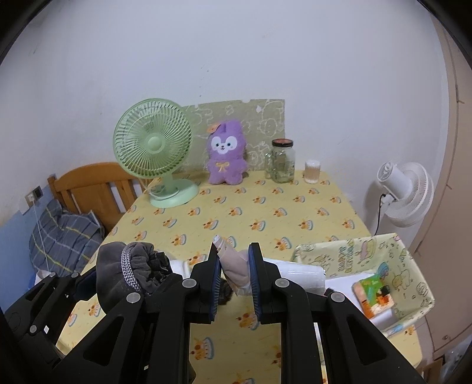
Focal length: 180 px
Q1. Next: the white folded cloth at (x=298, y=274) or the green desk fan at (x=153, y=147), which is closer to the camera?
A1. The nearer one is the white folded cloth.

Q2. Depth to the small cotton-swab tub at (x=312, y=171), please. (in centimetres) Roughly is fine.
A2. It's roughly 58 centimetres from the lens.

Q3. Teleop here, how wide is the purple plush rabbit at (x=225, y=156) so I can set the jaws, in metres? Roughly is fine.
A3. Approximately 0.12 metres.

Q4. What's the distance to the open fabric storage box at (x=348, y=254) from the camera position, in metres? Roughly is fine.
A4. I'd say 0.23 metres.

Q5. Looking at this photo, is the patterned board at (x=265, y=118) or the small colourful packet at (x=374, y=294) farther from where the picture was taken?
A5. The patterned board is farther.

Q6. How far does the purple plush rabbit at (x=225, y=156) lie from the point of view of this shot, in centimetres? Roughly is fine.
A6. Estimated at 59 centimetres.

